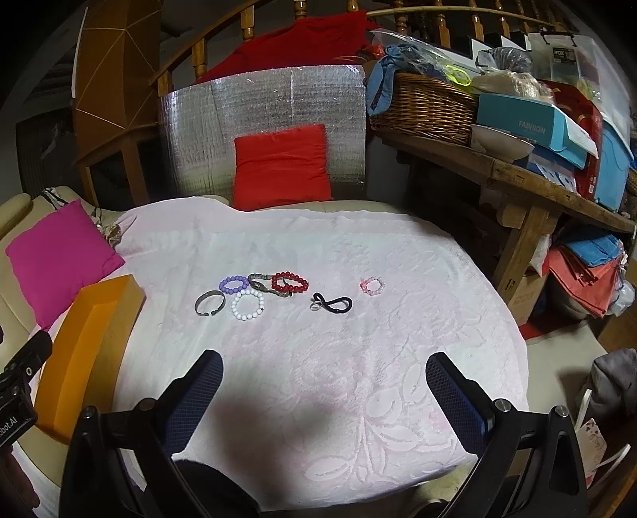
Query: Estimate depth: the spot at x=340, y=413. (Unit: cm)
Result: 26.8 centimeters.
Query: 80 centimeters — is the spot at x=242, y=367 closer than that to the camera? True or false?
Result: True.
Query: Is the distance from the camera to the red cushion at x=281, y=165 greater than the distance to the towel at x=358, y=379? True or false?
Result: True.
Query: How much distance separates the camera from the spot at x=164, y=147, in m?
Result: 0.914 meters.
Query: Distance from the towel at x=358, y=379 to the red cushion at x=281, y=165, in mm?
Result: 883 millimeters.
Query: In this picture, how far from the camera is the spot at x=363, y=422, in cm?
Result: 25.6 centimeters.
